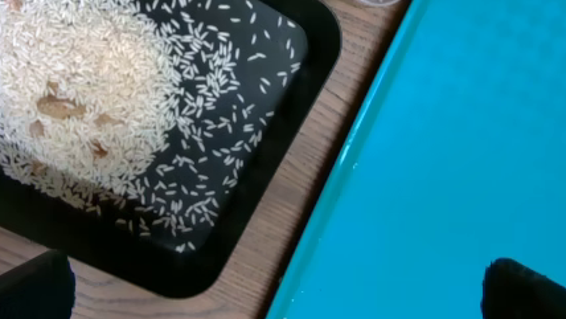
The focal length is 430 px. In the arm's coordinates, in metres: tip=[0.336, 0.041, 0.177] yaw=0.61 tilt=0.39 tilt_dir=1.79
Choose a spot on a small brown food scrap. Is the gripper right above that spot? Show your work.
Small brown food scrap: pixel (57, 107)
Spot straight below the gripper: (236, 148)
Offset right in the picture ≈ -0.105 m
Offset up in the picture ≈ 0.026 m
Picture right, in the arm's axes = (cos(yaw), sin(yaw)) = (cos(0.61), sin(0.61)) = (0.820, 0.573)
Picture up, in the arm's axes = (-sin(yaw), cos(yaw)) = (-0.573, 0.820)
Move = offset right × picture right + offset up × picture up = -0.105 × (0.820, 0.573) + 0.026 × (-0.573, 0.820) = (-0.101, -0.039) m
Goal = tip + move = (0.336, 0.041) + (-0.101, -0.039) = (0.235, 0.002) m
Distance to move = √((-0.101)² + (-0.039)²) = 0.108 m
Lined up (within 0.02 m)? 0.108 ≥ 0.02, so no
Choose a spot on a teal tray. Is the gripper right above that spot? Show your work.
Teal tray: pixel (521, 155)
Spot straight below the gripper: (236, 148)
Offset right in the picture ≈ 0.200 m
Offset up in the picture ≈ -0.008 m
Picture right, in the arm's axes = (cos(yaw), sin(yaw)) = (cos(0.61), sin(0.61)) = (0.820, 0.573)
Picture up, in the arm's axes = (-sin(yaw), cos(yaw)) = (-0.573, 0.820)
Move = offset right × picture right + offset up × picture up = 0.200 × (0.820, 0.573) + (-0.008) × (-0.573, 0.820) = (0.169, 0.108) m
Goal = tip + move = (0.336, 0.041) + (0.169, 0.108) = (0.505, 0.149) m
Distance to move = √(0.169² + 0.108²) = 0.201 m
Lined up (within 0.02 m)? 0.201 ≥ 0.02, so no
